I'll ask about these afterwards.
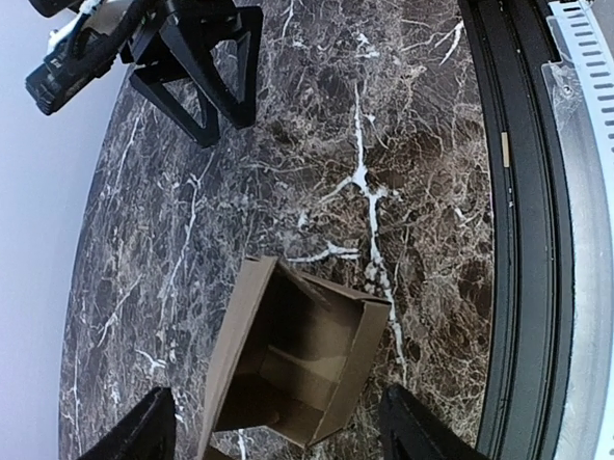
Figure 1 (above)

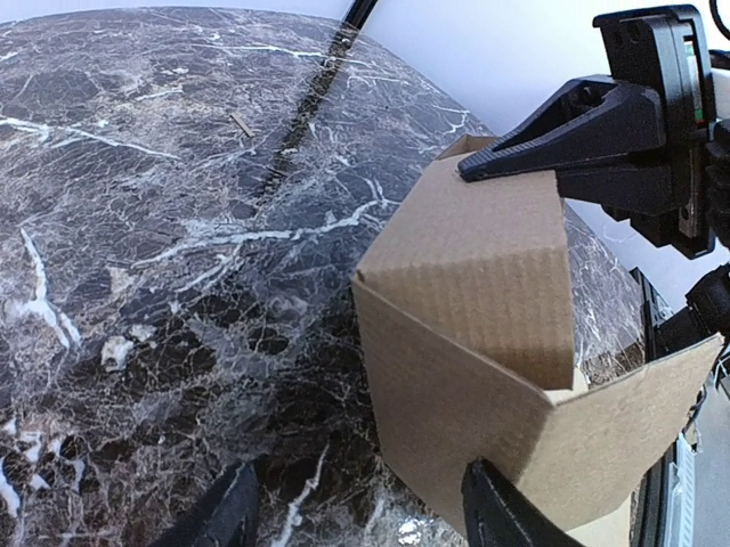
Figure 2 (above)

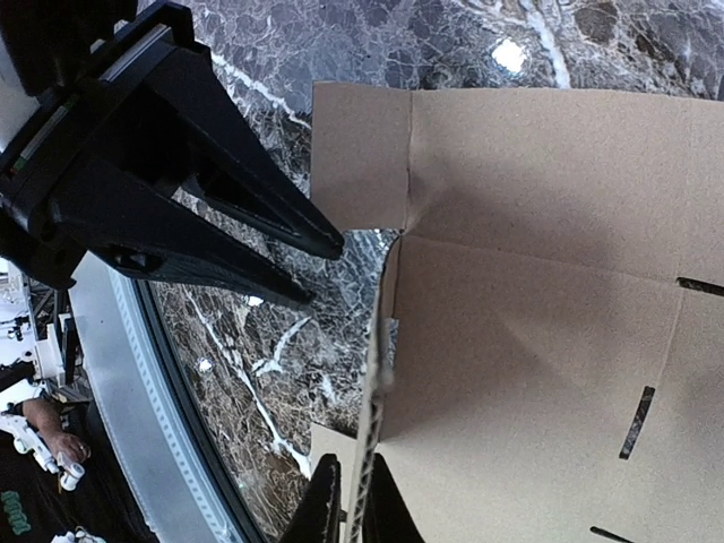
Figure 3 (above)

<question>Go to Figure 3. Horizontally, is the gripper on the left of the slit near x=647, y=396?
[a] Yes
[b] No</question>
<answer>[a]</answer>
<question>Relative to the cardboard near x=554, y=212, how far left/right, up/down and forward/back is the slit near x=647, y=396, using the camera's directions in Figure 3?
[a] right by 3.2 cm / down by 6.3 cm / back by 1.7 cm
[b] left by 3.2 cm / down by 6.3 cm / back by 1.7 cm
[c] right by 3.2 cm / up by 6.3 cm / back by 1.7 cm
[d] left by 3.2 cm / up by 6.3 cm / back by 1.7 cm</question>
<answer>[a]</answer>
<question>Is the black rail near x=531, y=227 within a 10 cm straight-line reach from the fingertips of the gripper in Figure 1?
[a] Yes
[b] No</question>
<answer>[b]</answer>
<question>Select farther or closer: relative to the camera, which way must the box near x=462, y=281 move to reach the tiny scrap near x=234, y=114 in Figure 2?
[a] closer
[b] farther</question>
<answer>[b]</answer>
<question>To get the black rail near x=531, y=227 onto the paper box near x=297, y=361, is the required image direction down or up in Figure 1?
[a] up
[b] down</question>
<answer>[b]</answer>
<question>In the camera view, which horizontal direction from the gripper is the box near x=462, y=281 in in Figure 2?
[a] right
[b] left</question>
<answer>[a]</answer>
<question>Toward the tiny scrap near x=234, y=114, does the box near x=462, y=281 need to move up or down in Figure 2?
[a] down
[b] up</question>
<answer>[b]</answer>
